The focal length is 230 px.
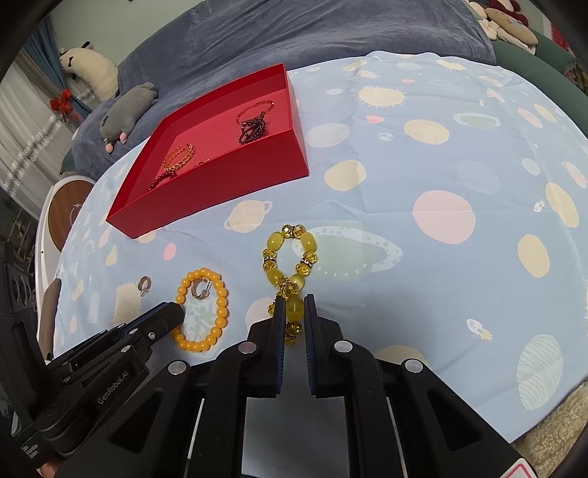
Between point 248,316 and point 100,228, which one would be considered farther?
point 100,228

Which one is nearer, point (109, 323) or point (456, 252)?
point (456, 252)

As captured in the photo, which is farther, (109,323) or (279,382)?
(109,323)

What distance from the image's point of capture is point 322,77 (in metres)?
0.307

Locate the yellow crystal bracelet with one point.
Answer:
(290, 253)

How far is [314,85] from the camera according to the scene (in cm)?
29.5

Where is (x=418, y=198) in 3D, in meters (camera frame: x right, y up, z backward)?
(0.090, 0.036, -0.147)

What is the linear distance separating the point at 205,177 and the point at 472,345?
9.02 inches

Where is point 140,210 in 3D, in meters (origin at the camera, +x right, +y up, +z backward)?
(-0.165, 0.039, -0.201)

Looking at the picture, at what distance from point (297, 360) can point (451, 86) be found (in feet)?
1.264

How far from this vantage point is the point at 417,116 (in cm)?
19.2

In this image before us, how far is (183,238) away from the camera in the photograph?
0.206m

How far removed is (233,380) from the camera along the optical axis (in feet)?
0.200

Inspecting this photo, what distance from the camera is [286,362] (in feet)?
0.404

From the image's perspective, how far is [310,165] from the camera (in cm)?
19.6

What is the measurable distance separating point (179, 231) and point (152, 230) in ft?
0.186

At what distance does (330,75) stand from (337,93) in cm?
9.4

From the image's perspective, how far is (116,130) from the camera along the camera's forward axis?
802 millimetres
